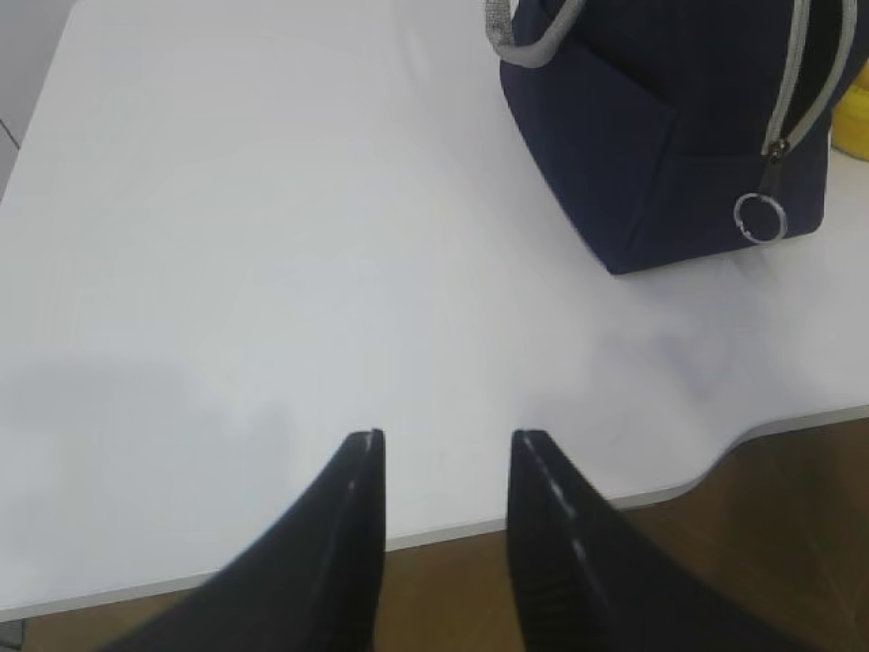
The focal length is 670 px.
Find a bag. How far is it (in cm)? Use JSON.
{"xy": [680, 121], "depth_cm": 33.0}
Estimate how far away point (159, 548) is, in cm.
32.8
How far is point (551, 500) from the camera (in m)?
0.091
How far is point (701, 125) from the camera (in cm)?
33.1
